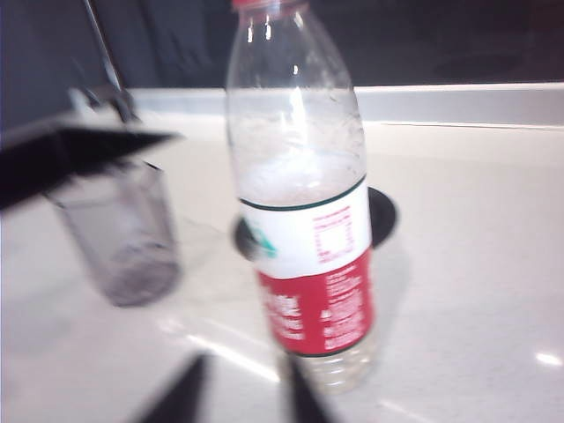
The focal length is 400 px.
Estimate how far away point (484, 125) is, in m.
0.567
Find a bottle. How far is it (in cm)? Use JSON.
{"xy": [296, 136], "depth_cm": 16.1}
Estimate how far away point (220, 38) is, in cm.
77.2
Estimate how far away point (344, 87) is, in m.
0.164
